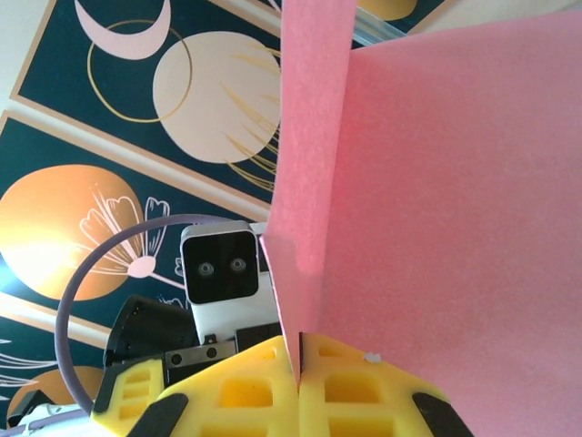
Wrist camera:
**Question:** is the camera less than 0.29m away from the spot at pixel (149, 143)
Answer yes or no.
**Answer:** no

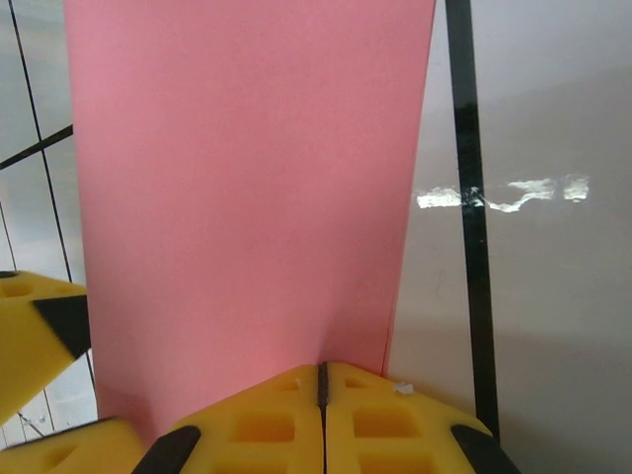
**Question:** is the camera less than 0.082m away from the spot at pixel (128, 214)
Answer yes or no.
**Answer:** no

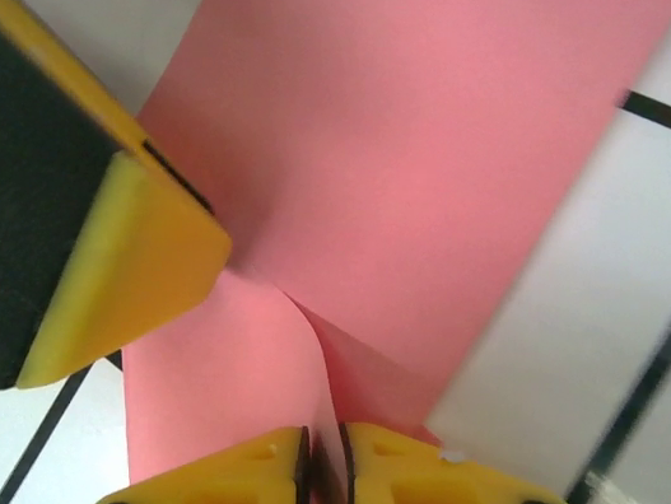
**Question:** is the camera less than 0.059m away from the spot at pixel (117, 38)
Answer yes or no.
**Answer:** no

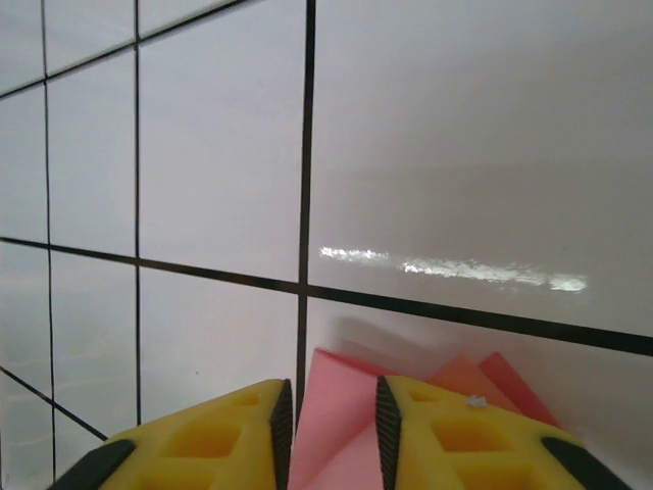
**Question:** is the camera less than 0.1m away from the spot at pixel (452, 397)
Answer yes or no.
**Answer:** yes

